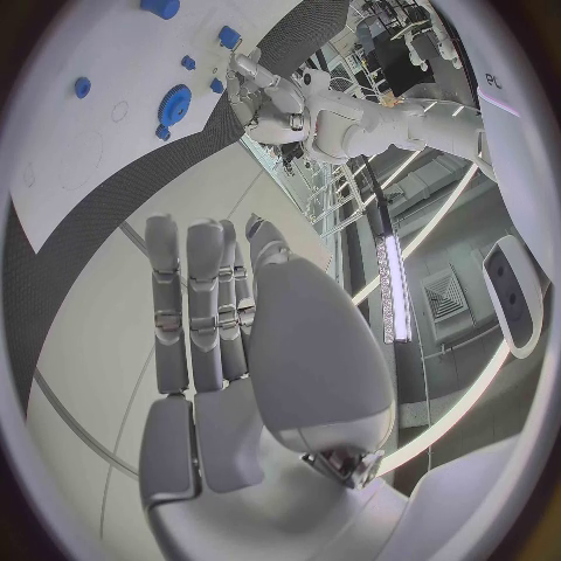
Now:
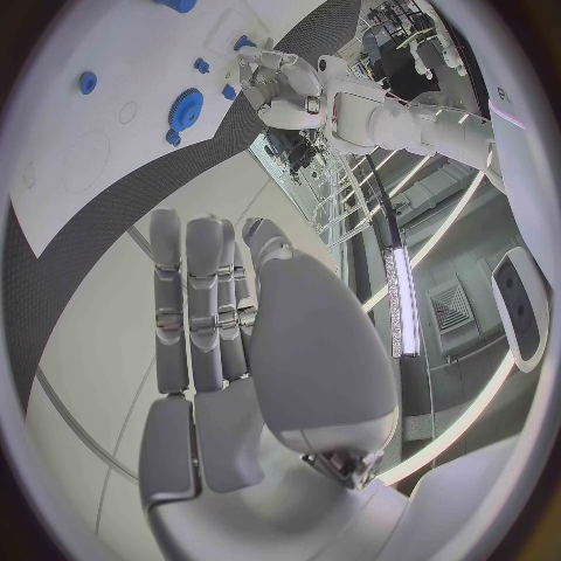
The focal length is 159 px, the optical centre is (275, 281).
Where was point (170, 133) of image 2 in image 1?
[159, 129]
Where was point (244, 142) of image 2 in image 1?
[235, 134]
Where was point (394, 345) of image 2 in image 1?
[386, 331]
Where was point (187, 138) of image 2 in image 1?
[177, 132]
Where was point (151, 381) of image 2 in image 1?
[150, 377]
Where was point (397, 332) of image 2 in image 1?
[389, 320]
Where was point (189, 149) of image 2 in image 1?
[179, 142]
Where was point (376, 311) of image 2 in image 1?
[371, 299]
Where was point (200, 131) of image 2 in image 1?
[189, 125]
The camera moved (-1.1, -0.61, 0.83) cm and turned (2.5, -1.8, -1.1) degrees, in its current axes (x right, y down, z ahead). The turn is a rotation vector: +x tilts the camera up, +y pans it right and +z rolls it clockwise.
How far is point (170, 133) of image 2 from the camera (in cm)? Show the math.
Same point in image 1: (159, 129)
Lens distortion: too large to triangulate
Depth by eye ≈ 17.7 cm
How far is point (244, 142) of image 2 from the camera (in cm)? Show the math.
Same point in image 1: (235, 134)
Lens distortion: too large to triangulate
Depth by eye ≈ 57.6 cm
